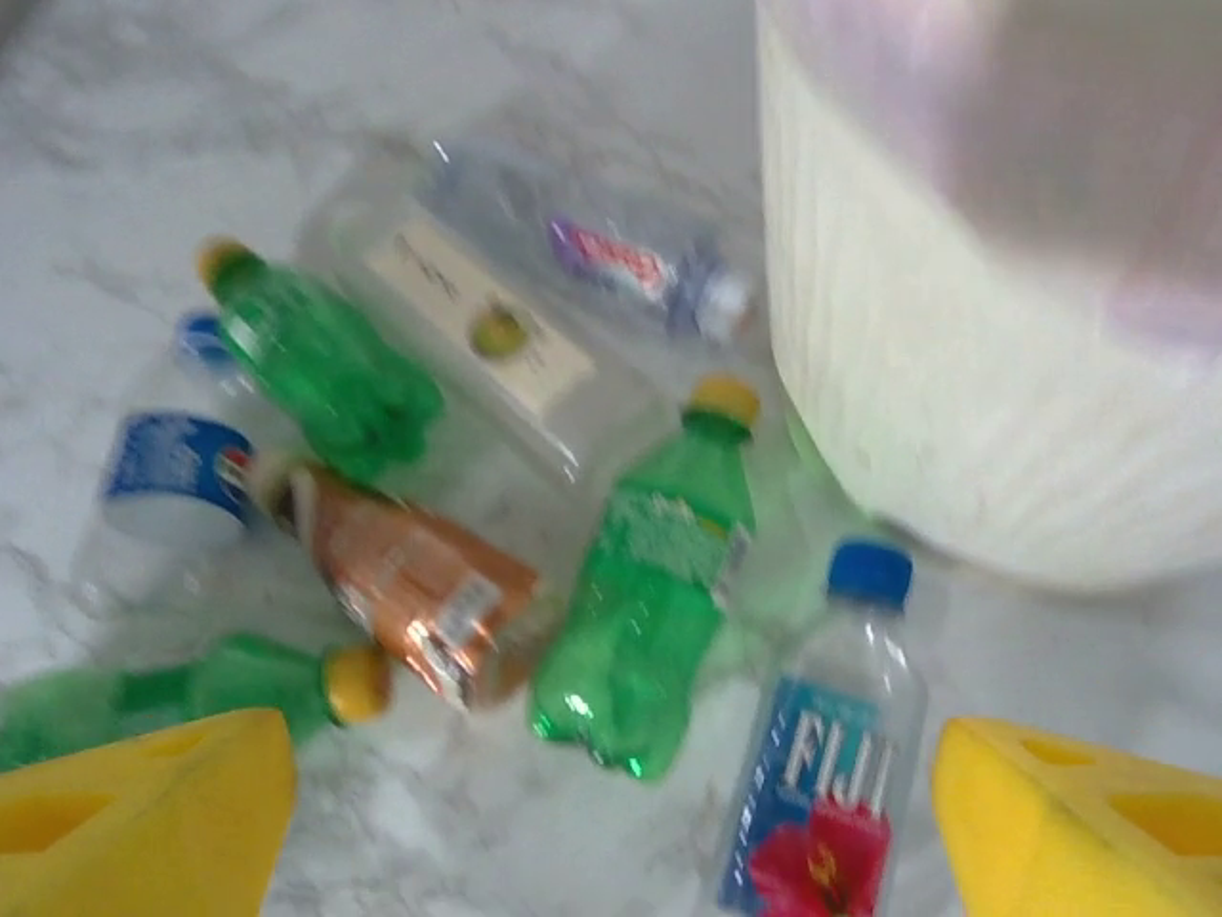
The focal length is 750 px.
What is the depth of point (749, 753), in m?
0.28
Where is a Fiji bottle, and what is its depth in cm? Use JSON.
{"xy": [812, 826], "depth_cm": 23.9}
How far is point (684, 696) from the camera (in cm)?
27.6
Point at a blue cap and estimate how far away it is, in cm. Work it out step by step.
Location: (867, 572)
Endpoints: (832, 564), (910, 581)
Size in the image = √((910 - 832)² + (581 - 564)²) = 80 px
Real size ≈ 2.9 cm
Depth = focal length × real size / size in the image = 750 × 2.9 / 80 = 27.2 cm
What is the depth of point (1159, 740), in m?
0.28
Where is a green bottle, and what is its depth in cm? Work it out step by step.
Location: (613, 686)
Endpoints: (590, 754), (738, 381)
Size in the image = √((738 - 590)² + (754 - 381)²) = 401 px
Real size ≈ 15.7 cm
Depth = focal length × real size / size in the image = 750 × 15.7 / 401 = 29.4 cm
